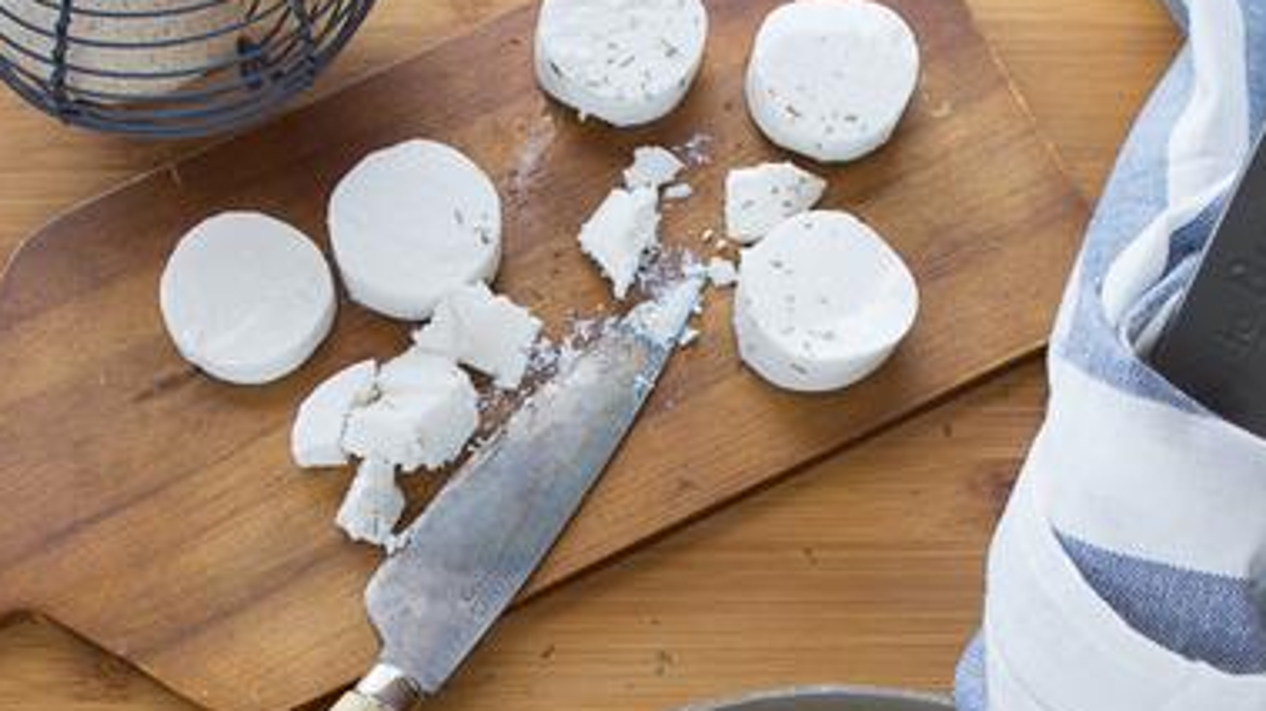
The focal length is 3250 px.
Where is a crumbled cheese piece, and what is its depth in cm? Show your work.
Position in the image: (482, 335)
Edges: (432, 318), (529, 352)
Apparent span = √((529 − 432)² + (352 − 318)²) = 103 px
True span ≈ 2.5 cm
Depth = focal length × true span / apparent span = 3250 × 2.5 / 103 = 78.9 cm
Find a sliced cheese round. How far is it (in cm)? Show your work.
Position in the image: (823, 302)
Edges: (749, 365), (893, 248)
Apparent span = √((893 − 749)² + (365 − 248)²) = 186 px
True span ≈ 4.4 cm
Depth = focal length × true span / apparent span = 3250 × 4.4 / 186 = 76.9 cm
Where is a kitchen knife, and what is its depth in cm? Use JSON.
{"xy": [412, 669], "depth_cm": 76.8}
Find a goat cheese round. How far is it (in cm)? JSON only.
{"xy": [619, 35], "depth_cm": 79.0}
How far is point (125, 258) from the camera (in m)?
0.79
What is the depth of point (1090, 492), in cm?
71.0
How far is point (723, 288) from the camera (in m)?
0.80
